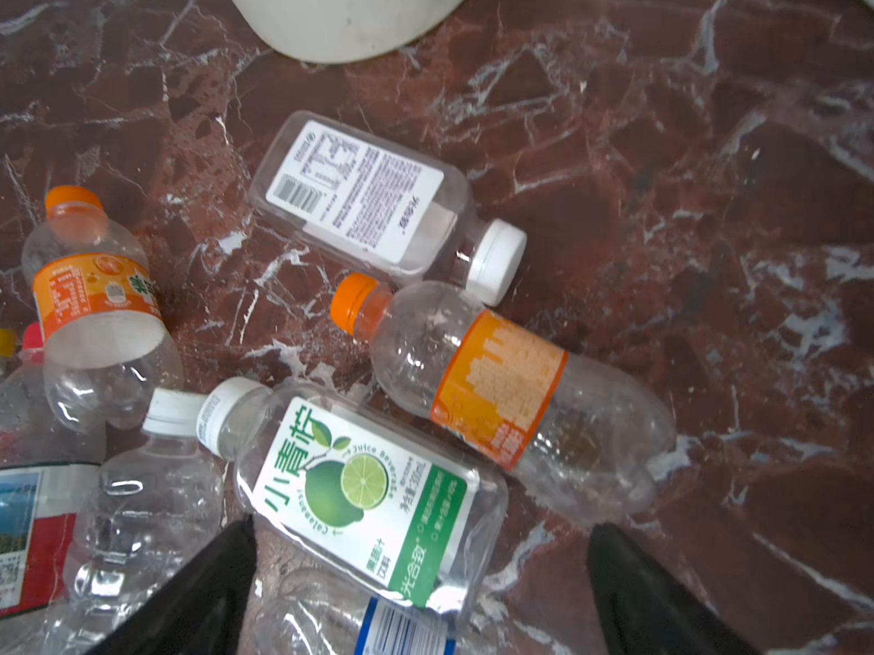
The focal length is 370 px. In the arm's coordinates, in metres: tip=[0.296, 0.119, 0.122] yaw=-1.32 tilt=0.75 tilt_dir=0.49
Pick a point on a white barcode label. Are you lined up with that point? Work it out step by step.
White barcode label: pixel (395, 630)
Spot straight below the gripper: (447, 494)
Error right in the picture ≈ -0.026 m
Error up in the picture ≈ -0.054 m
Picture right, in the arm's axes = (cos(yaw), sin(yaw)) = (cos(-1.32), sin(-1.32)) = (0.248, -0.969)
Picture up, in the arm's axes = (-sin(yaw), cos(yaw)) = (0.969, 0.248)
Move = error right * picture right + error up * picture up = -0.026 * (0.248, -0.969) + (-0.054) * (0.969, 0.248) = (-0.059, 0.012) m
Target = tip + move = (0.296, 0.119) + (-0.059, 0.012) = (0.237, 0.131) m
Distance to move = sqrt((-0.059)^2 + 0.012^2) = 0.060 m
Lined up (within 0.02 m)? 0.060 >= 0.02, so no
